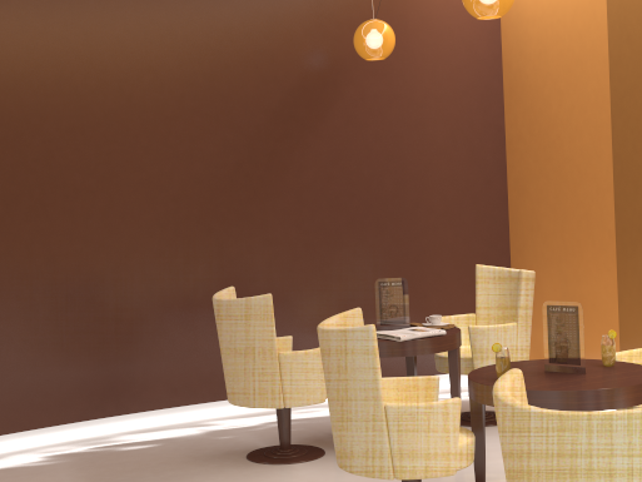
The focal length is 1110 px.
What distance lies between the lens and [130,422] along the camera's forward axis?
308 inches

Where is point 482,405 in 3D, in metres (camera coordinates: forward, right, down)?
(5.29, 0.77, 0.78)

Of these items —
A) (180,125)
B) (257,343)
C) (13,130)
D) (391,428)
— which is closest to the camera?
(391,428)

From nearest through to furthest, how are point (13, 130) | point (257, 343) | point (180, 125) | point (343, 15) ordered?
point (257, 343)
point (13, 130)
point (180, 125)
point (343, 15)

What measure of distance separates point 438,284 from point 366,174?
1054mm

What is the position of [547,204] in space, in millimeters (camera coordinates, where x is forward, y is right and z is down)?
(8286, 1689, -271)

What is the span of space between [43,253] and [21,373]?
0.80 meters

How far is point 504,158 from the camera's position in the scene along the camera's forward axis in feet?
29.1

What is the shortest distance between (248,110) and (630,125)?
270 centimetres

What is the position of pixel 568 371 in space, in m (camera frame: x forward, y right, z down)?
(5.20, 1.16, 0.61)

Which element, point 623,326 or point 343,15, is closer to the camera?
point 623,326

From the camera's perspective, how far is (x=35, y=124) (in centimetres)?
733

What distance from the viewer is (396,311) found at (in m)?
7.03

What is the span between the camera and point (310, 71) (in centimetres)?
829

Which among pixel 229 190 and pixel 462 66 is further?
pixel 462 66

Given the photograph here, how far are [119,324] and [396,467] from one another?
3.46 m

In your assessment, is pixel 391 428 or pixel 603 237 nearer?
pixel 391 428

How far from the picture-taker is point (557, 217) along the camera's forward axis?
8159mm

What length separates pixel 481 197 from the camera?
28.9 ft

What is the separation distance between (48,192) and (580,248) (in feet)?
12.2

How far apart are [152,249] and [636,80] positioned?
11.3ft

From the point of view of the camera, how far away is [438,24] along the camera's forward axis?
340 inches

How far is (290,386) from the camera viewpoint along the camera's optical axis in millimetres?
6370
